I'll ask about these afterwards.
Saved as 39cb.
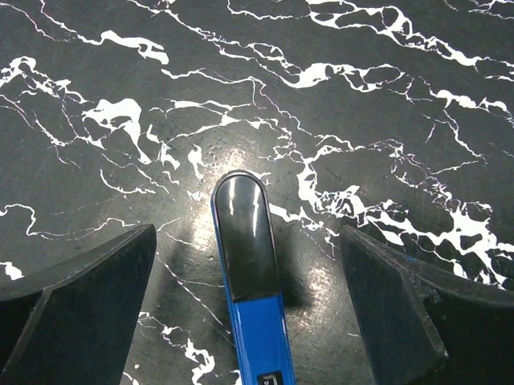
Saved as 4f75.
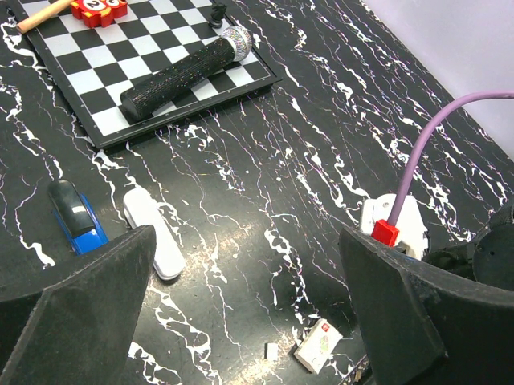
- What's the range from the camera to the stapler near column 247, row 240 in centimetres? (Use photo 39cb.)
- 15.1 cm
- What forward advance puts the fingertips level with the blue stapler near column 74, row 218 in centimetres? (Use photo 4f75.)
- 10.2 cm
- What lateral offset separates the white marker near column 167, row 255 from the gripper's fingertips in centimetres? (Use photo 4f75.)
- left by 8.9 cm
